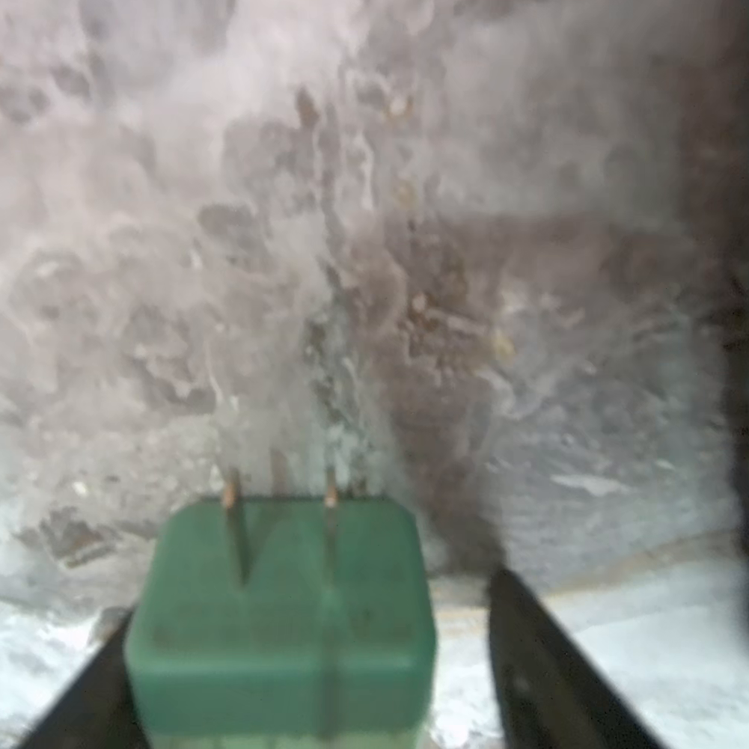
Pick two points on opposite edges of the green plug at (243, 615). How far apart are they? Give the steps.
Real size ≈ 4.1 cm
Edges: (134, 615), (431, 615)
Size in the image = 431 - 134 = 297 px
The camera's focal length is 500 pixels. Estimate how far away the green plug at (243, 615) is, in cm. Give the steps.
Distance from the camera = focal length * real size / size in the image = 500 * 4.1 / 297 = 6.9 cm
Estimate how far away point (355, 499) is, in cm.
8.3
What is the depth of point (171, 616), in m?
0.07
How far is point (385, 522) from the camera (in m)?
0.08
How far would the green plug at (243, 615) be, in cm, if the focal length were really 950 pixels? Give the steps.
Distance from the camera = focal length * real size / size in the image = 950 * 4.1 / 297 = 13.1 cm
